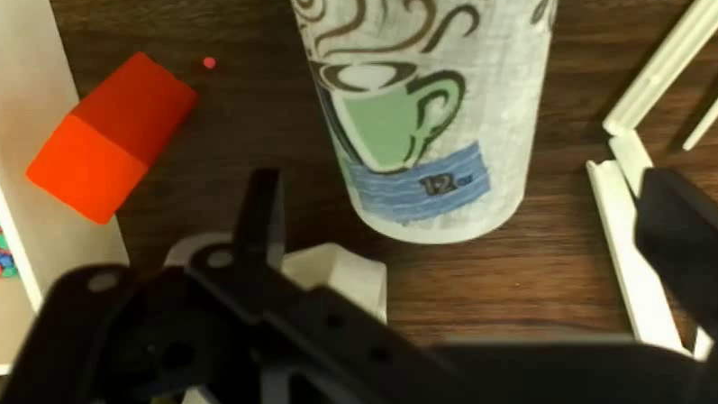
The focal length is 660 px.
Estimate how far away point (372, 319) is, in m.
0.09
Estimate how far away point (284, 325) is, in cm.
9.0
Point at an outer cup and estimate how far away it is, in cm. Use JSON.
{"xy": [426, 21], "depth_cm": 15.7}
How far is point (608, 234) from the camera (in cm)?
25.5
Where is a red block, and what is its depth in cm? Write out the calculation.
Location: (114, 138)
Endpoints: (75, 107), (150, 165)
Apparent size = sqrt((150 - 75)^2 + (165 - 107)^2) = 95 px
Physical size: about 2.8 cm
Distance = focal length * physical size / apparent size = 660 * 2.8 / 95 = 19.5 cm
